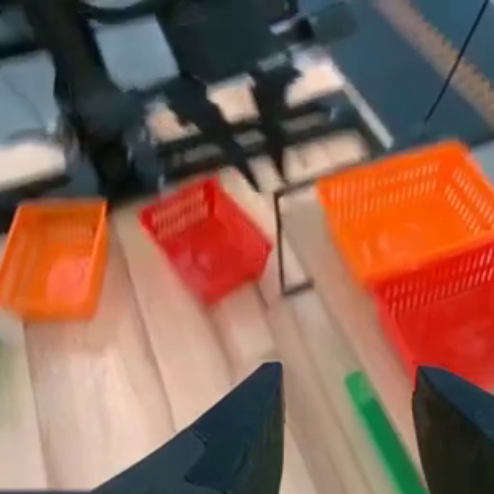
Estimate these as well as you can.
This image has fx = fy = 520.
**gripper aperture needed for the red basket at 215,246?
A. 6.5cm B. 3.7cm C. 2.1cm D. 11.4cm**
D

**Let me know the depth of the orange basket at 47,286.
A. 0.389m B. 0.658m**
B

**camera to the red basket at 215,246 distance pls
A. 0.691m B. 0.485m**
A

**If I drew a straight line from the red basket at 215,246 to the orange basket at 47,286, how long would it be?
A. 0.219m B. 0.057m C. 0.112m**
A

